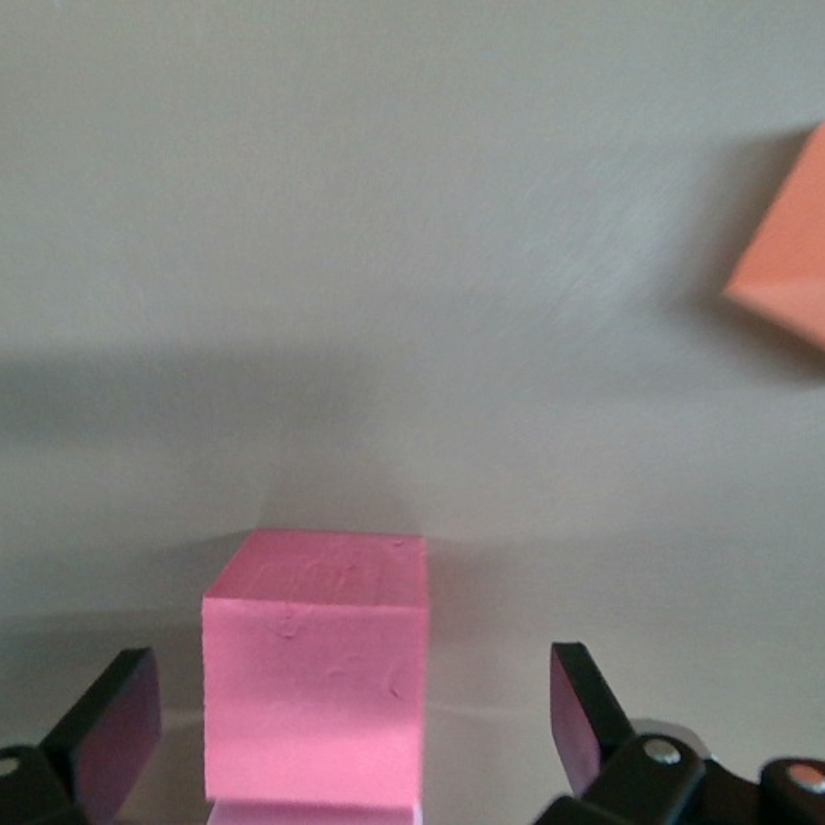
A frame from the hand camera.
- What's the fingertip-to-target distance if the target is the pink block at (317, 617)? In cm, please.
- The gap is 1.4 centimetres.
